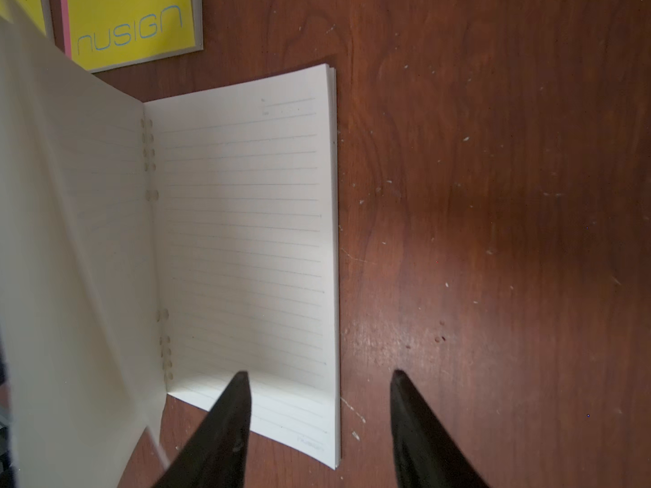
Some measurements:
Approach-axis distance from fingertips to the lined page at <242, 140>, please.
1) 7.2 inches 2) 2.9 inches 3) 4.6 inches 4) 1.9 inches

3)

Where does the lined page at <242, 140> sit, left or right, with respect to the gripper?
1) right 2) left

2)

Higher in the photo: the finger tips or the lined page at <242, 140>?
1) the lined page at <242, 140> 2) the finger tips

1)

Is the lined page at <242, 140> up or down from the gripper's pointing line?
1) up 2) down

1)

